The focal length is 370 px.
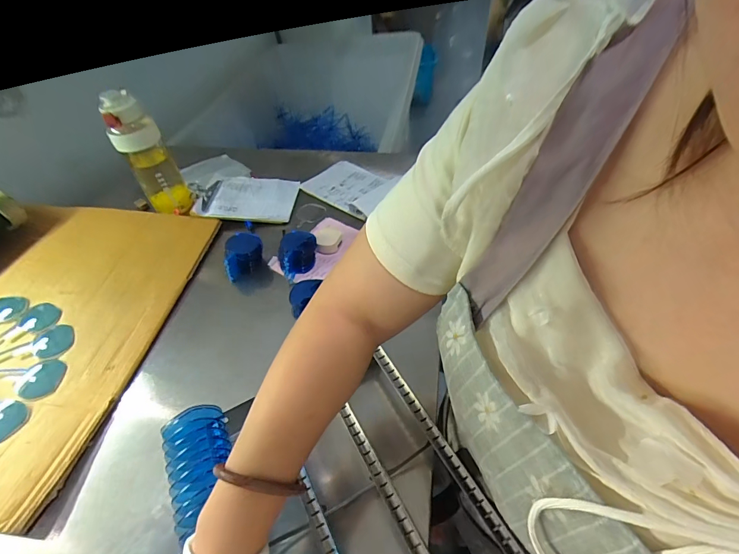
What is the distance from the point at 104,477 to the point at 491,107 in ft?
2.021

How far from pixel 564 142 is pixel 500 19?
1.839 feet

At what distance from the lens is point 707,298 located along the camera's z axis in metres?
0.179

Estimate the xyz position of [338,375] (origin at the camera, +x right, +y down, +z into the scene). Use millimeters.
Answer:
(-27, 86, 324)

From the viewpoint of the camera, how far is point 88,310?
67.7 cm

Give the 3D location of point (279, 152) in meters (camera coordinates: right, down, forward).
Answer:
(-0.274, -0.377, 1.124)

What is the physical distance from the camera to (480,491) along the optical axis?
14.88 inches

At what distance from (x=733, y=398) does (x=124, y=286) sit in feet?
2.752

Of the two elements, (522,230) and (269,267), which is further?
(269,267)

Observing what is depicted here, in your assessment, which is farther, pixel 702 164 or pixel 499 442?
pixel 499 442

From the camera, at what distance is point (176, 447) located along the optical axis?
393 mm

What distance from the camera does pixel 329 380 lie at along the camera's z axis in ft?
1.051

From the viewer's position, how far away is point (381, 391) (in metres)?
0.592

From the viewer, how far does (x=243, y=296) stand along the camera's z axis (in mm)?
704

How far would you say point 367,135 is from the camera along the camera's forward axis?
2.298 m

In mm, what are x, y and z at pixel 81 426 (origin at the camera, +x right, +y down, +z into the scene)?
(-408, 212, 527)

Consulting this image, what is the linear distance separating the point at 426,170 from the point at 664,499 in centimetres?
23.2

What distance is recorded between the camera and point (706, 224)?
17.4 cm

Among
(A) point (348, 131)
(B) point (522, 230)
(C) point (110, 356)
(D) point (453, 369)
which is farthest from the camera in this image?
(A) point (348, 131)

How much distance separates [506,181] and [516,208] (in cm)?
2.0

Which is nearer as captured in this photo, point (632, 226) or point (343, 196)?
point (632, 226)

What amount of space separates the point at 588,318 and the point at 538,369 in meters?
0.041

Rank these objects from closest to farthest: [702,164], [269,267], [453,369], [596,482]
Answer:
[702,164]
[596,482]
[453,369]
[269,267]
